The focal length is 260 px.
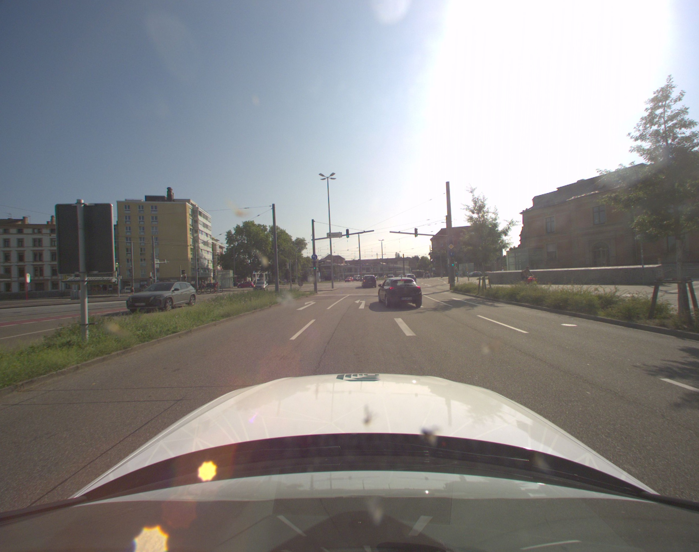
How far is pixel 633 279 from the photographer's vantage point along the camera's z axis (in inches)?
736

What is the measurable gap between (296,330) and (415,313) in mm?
5028

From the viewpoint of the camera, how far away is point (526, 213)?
4328 centimetres

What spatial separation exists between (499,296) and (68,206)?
17.4 metres

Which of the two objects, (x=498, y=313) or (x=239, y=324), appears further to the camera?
(x=498, y=313)

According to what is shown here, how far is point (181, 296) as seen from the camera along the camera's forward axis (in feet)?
52.9

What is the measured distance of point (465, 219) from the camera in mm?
18728

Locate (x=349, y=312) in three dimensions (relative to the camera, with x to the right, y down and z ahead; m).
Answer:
(-0.19, 1.56, 10.82)

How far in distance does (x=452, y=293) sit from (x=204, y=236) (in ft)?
260

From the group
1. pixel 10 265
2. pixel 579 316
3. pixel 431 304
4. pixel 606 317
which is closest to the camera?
pixel 606 317

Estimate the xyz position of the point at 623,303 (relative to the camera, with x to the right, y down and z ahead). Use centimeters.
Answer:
(785, 85, 763)

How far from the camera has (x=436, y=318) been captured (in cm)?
903

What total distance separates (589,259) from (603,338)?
39473 mm

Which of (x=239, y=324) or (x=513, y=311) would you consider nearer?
(x=239, y=324)

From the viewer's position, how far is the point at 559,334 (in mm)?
6358

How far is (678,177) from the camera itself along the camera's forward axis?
6.35 metres

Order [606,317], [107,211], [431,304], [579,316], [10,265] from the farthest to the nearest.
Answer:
[10,265]
[431,304]
[579,316]
[606,317]
[107,211]

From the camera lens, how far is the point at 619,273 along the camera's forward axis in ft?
63.9

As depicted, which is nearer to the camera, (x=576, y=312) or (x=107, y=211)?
(x=107, y=211)

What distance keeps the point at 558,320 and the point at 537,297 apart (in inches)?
142

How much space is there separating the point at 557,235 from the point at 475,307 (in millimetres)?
37885

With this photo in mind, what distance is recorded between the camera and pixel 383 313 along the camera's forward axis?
10590 mm

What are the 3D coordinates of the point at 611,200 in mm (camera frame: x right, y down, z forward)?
(7518, -2134, 7643)
